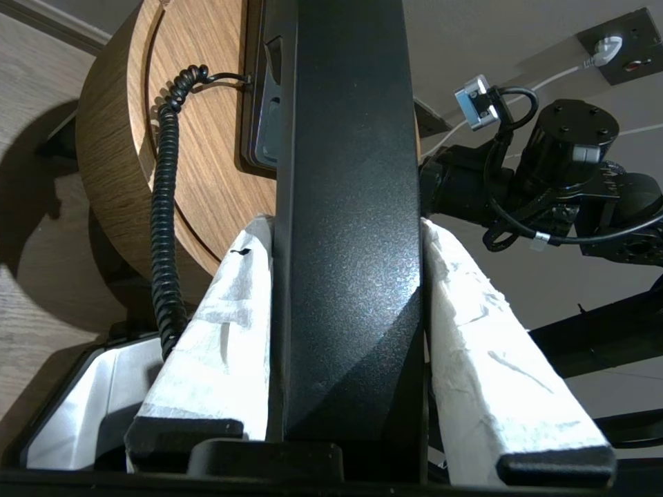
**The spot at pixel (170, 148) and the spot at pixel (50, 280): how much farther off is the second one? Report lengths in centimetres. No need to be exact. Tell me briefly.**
48 cm behind.

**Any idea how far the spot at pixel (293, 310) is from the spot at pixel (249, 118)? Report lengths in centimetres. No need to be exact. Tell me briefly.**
Looks like 36 cm.

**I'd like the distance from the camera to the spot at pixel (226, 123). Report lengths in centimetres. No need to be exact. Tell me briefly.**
About 42 cm from the camera.

